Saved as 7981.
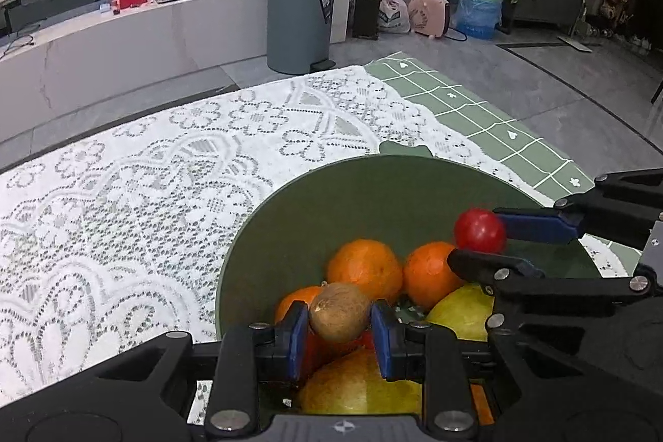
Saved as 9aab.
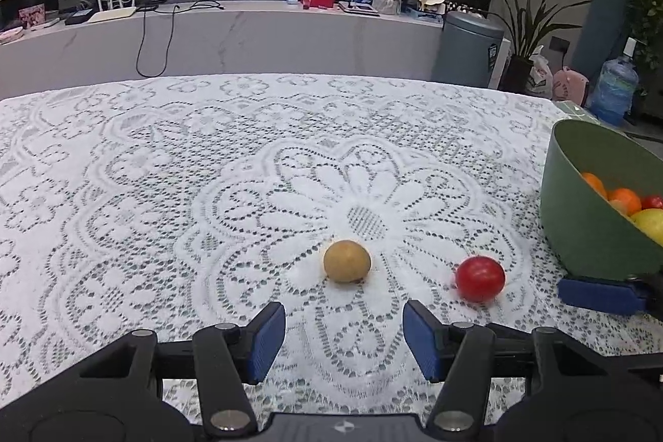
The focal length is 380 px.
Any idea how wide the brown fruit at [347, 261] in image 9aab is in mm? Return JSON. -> {"result_mm": 29}
